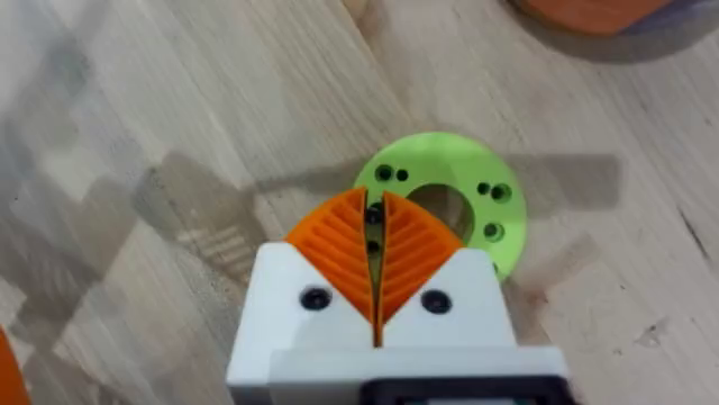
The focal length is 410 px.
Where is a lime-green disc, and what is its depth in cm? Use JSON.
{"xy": [433, 158], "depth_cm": 21.4}
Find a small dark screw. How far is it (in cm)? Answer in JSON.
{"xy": [435, 298], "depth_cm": 12.1}
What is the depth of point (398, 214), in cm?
16.2
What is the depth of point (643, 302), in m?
0.212
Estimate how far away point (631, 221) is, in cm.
21.1
